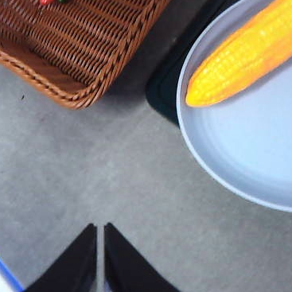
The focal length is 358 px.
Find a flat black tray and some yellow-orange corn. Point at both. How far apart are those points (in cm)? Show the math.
Flat black tray: at (165, 77), depth ≈ 36.1 cm
Yellow-orange corn: at (261, 41), depth ≈ 28.8 cm
Offset in the image plane ≈ 6.5 cm
Depth offset = 36.1 − 28.8 = 7.3 cm
Distance = √(offset in the image plane² + depth offset²) = √(6.5² + 7.3²) = 9.8 cm
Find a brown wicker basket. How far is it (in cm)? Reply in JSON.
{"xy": [76, 36], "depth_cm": 40.6}
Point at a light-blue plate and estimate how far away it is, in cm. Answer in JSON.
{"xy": [284, 149], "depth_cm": 30.3}
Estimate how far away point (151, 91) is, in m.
0.36
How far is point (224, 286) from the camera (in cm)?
30.2
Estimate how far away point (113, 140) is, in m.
0.37
